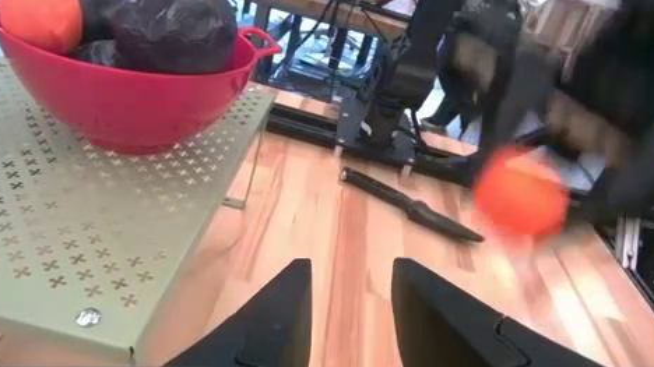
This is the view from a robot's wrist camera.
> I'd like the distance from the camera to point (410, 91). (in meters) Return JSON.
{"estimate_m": 0.648}
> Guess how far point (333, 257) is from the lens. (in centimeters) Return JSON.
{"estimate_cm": 47.4}
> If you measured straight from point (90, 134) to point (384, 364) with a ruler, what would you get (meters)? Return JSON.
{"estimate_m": 0.282}
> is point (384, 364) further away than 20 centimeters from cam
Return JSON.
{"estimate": true}
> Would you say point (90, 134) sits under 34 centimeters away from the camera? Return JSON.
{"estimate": true}
